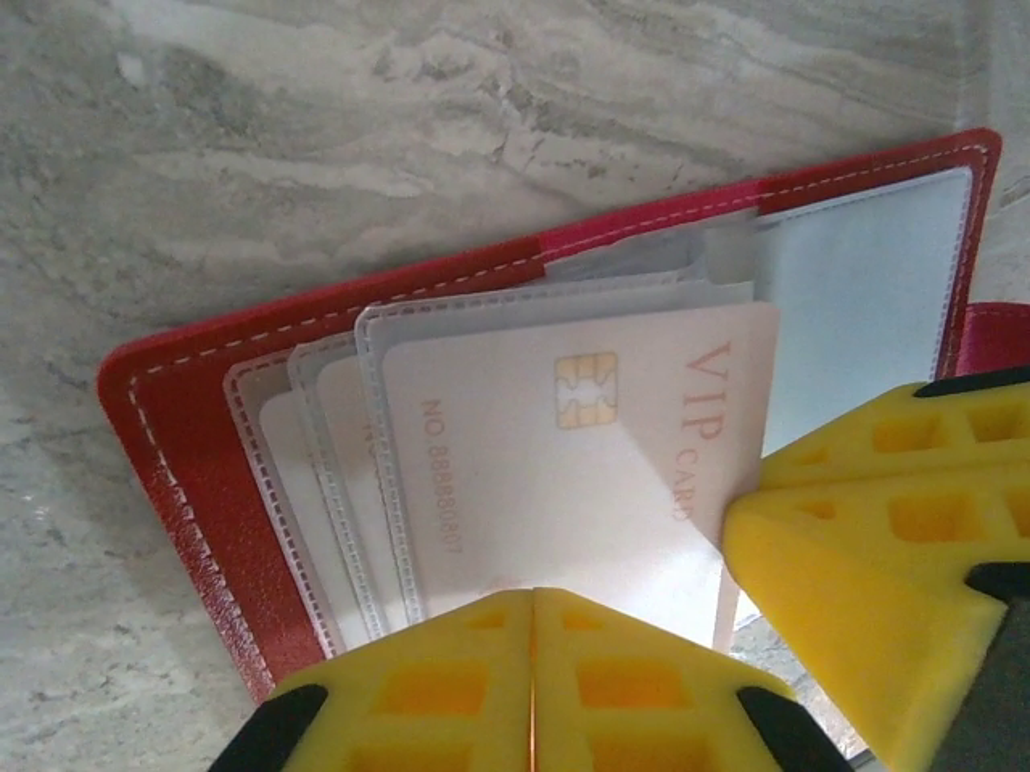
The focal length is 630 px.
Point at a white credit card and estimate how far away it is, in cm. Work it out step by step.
Pixel: (573, 457)
Edge pixels: (389, 438), (754, 476)
Size in the image = sqrt((754 - 389)^2 + (476 - 438)^2) = 367 px
Actual size: about 5.6 cm
Depth = focal length * actual size / size in the image = 630 * 5.6 / 367 = 9.6 cm
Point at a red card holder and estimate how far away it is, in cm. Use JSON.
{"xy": [163, 394], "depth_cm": 7.8}
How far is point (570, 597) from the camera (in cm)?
8.6
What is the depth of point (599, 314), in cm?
8.2
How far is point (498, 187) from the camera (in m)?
0.090
